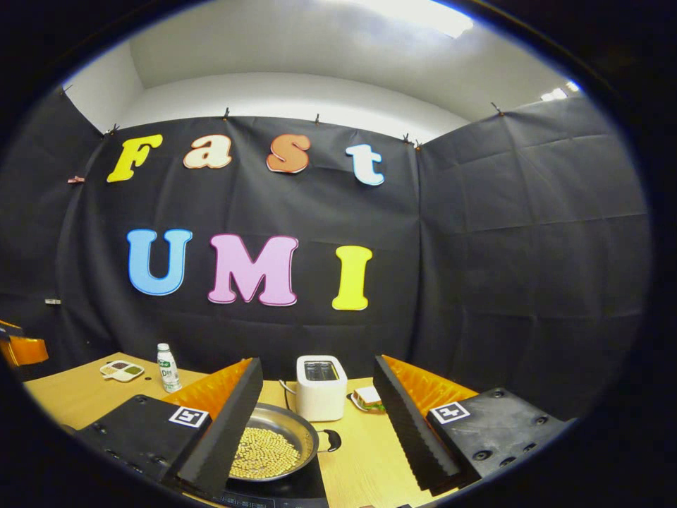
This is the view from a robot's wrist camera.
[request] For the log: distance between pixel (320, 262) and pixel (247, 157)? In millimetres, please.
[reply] 695
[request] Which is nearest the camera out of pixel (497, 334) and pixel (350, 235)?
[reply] pixel (497, 334)
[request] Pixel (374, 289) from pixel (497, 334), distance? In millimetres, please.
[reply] 634
